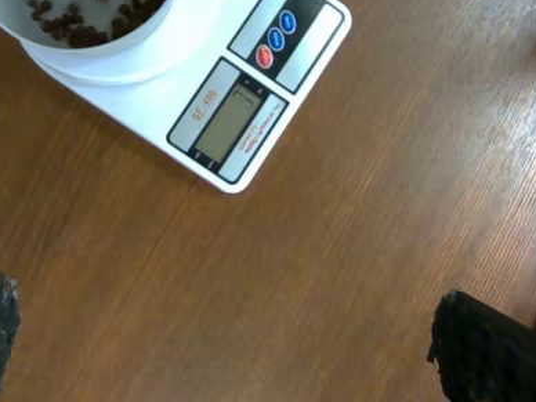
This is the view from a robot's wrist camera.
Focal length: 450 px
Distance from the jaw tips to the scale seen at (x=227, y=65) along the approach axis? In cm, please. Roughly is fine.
22 cm.

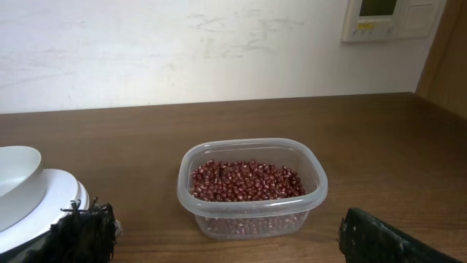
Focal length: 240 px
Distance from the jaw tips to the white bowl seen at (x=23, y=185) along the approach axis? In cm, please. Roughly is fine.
12 cm.

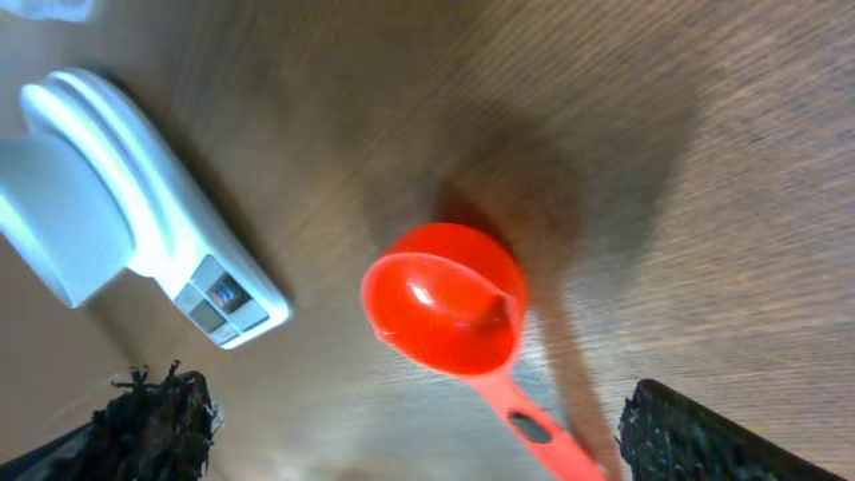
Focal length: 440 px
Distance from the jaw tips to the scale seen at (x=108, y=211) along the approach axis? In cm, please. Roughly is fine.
19 cm.

